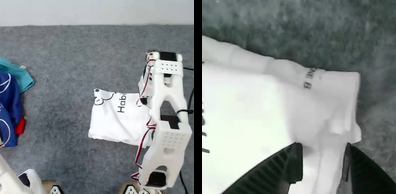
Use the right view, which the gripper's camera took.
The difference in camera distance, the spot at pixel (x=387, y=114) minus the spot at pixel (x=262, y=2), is 2cm.
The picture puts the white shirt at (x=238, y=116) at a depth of 13cm.
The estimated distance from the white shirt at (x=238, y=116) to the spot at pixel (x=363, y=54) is 7cm.
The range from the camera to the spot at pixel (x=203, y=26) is 13cm.
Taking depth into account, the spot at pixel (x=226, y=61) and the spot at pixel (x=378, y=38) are 7cm apart.
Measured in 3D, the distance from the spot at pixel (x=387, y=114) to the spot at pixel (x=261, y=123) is 7cm.
